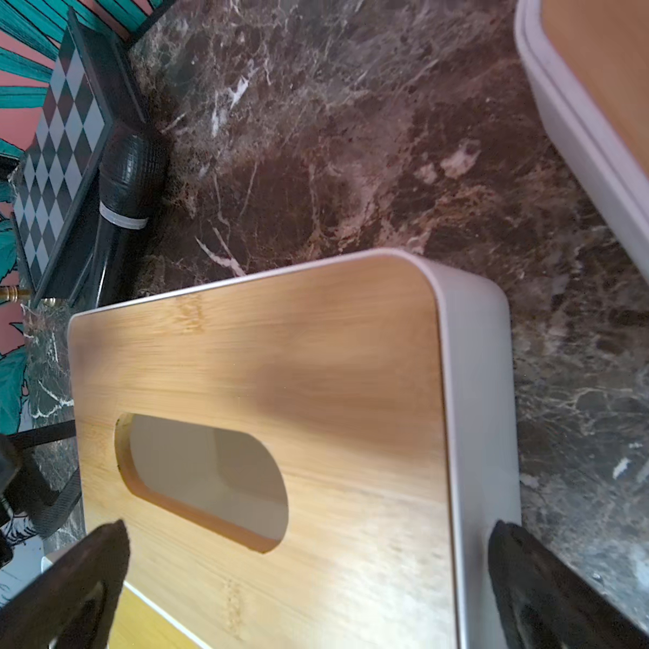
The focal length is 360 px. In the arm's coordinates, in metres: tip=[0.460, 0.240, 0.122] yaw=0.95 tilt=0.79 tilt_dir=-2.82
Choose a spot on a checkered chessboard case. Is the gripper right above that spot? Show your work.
Checkered chessboard case: at (94, 95)
Where the gripper would land: (329, 524)
Error right in the picture ≈ -0.256 m
Error up in the picture ≈ 0.218 m
Picture right, in the arm's axes = (cos(yaw), sin(yaw)) = (cos(0.95), sin(0.95)) = (0.582, 0.813)
Picture up, in the arm's axes = (-sin(yaw), cos(yaw)) = (-0.813, 0.582)
Move = error right × picture right + error up × picture up = -0.256 × (0.582, 0.813) + 0.218 × (-0.813, 0.582) = (-0.326, -0.081) m
Goal = tip + move = (0.460, 0.240) + (-0.326, -0.081) = (0.134, 0.159) m
Distance to move = √((-0.326)² + (-0.081)²) = 0.336 m
Lined up (within 0.02 m)? 0.336 ≥ 0.02, so no
